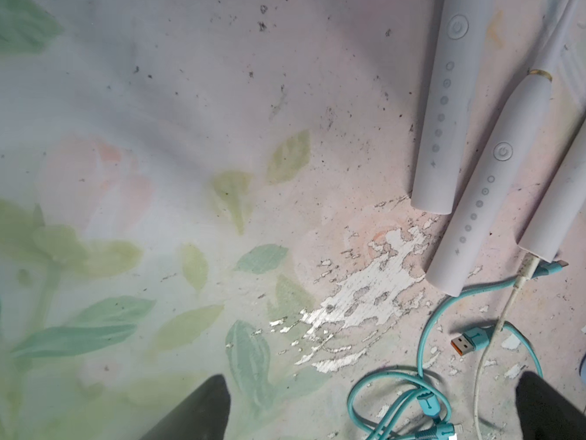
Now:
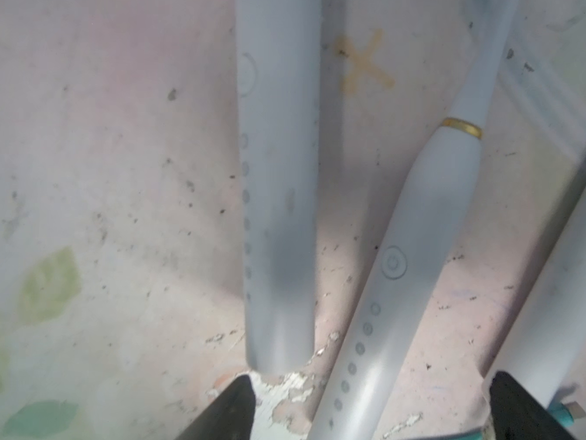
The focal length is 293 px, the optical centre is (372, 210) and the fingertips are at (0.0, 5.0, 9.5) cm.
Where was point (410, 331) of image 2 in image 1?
[502, 196]
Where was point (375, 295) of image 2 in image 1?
[490, 171]
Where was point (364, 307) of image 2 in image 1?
[480, 180]
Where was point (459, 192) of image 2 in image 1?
[539, 114]
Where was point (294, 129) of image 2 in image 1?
[476, 63]
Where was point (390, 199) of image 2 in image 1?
[490, 119]
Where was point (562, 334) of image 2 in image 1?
[566, 211]
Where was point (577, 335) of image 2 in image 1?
[571, 214]
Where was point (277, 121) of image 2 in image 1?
[471, 56]
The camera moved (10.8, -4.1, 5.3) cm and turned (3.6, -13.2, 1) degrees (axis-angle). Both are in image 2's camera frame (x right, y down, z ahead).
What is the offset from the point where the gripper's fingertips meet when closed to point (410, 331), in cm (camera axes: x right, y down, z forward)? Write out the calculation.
Match in image 1: (502, 196)
Lens distortion: small
Corrected for the turn = (502, 196) rotated by (-3.6, 13.2, -1) degrees = (593, 211)
Shift in x = 593 - 410 = 183 px
Pixels from centre = 593 - 372 = 221 px
Depth = (focal length * move right - pixels from centre * move ahead) / shift = (293 * 10.8 - 221 * 5.3) / 183 = (3164.4 - 1171.3) / 183 = 1993.1 / 183 = 10.9 cm
Right of the camera ≈ 1.4 cm
Down from the camera ≈ 4.2 cm
From the fingertips = (right, down, depth) - fingertips = (1.4, 4.2, 10.9) - (0.0, 5.0, 9.5) = (1.4, -0.8, 1.4) cm
Would the fingertips close on that exact spot? no
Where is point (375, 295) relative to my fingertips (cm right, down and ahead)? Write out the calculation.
Match in image 1: (490, 171)
Lens distortion: small
Corrected for the turn = (490, 171) rotated by (-3.6, 13.2, -1) degrees = (576, 183)
Shift in x = 576 - 375 = 201 px
Pixels from centre = 576 - 372 = 204 px
Depth = (focal length * move right - pixels from centre * move ahead) / shift = (293 * 10.8 - 204 * 5.3) / 201 = (3164.4 - 1081.2) / 201 = 2083.2 / 201 = 10.4 cm
Right of the camera ≈ 0.1 cm
Down from the camera ≈ 2.8 cm
From the fingertips = (right, down, depth) - fingertips = (0.1, 2.8, 10.4) - (0.0, 5.0, 9.5) = (0.1, -2.2, 0.9) cm
Would the fingertips close on that exact spot? no
